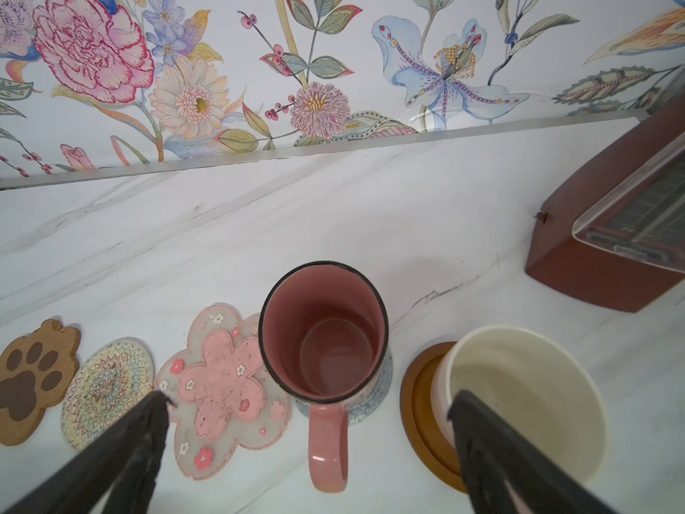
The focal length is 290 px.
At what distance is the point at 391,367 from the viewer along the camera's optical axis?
0.959 ft

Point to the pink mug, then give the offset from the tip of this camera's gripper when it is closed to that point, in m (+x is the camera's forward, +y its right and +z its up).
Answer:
[323,329], offset (0.206, -0.008, -0.023)

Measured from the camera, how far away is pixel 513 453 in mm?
75

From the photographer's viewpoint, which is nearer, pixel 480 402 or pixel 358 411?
pixel 480 402

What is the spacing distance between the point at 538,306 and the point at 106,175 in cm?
66.4

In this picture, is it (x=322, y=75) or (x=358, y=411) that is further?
(x=322, y=75)

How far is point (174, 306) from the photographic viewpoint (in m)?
0.33

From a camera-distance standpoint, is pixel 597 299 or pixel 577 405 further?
pixel 597 299

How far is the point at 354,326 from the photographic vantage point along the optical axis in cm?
30.0

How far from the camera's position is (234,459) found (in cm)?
26.6

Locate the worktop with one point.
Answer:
[306,213]

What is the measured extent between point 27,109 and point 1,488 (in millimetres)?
479

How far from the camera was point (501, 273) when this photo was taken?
33.3cm

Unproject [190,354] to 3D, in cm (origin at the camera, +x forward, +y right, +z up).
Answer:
(30.7, -17.2, -10.2)

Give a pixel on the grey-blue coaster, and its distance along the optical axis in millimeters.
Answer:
(373,403), 279 millimeters

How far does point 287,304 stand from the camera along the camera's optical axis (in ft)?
0.76

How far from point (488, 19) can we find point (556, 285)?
292 mm

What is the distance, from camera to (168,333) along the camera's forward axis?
32.0 centimetres

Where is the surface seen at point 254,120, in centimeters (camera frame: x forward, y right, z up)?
(43.1, -14.1, 20.2)

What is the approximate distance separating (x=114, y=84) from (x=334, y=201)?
35.5 cm
